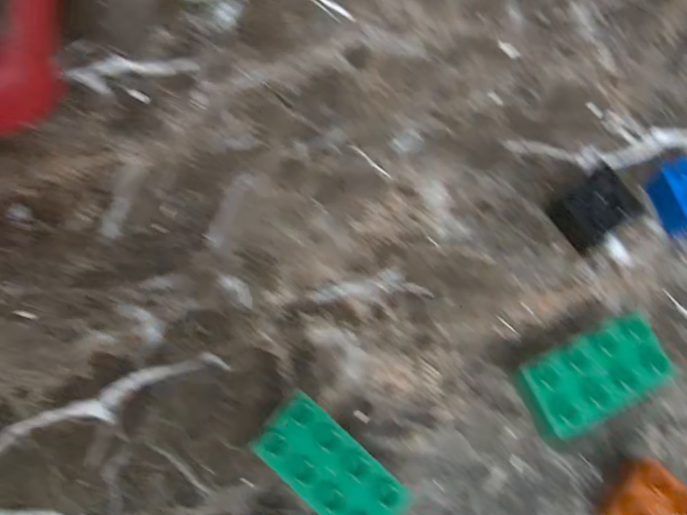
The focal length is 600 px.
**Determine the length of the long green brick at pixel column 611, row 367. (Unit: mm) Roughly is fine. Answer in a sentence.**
The true length of the long green brick at pixel column 611, row 367, not its pixel size, is 66 millimetres.

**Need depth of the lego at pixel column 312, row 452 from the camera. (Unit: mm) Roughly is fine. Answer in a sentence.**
The lego at pixel column 312, row 452 is at a depth of 257 millimetres.

